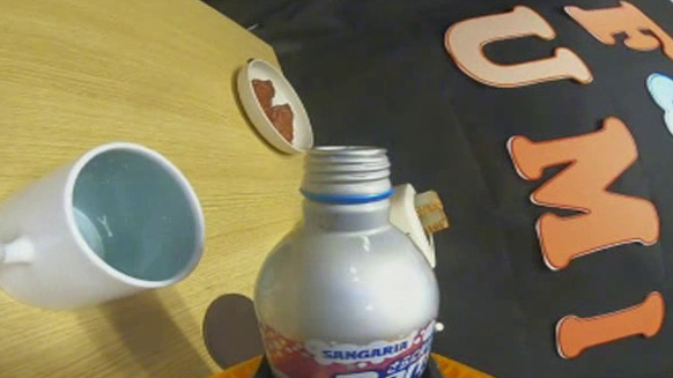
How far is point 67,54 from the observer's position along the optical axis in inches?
9.27

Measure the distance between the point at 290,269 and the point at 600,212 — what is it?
2.719 feet

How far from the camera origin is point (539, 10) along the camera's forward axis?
0.75 metres

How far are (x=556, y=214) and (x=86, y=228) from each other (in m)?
0.81

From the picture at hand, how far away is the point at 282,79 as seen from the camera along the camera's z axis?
2.315 feet

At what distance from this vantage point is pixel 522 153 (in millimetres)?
737

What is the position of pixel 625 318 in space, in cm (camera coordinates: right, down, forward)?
(67.3, 32.2, 61.4)

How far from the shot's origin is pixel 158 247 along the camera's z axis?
182 millimetres

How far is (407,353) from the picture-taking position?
4.27 inches

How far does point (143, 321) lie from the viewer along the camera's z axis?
22.8 cm

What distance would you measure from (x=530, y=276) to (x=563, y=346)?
21.6 cm

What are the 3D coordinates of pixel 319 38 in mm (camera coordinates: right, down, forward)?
(-43, -445, 884)

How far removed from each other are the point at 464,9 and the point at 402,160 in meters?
0.49

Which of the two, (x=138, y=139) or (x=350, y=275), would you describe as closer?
(x=350, y=275)

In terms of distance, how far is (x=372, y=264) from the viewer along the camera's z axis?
0.348 ft

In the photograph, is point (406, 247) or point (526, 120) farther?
point (526, 120)

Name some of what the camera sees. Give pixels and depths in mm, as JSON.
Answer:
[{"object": "bottle", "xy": [346, 309], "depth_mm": 100}, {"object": "white cup", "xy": [97, 225], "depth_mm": 197}, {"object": "small round coaster", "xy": [275, 105], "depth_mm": 653}]

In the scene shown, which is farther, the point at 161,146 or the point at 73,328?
the point at 161,146
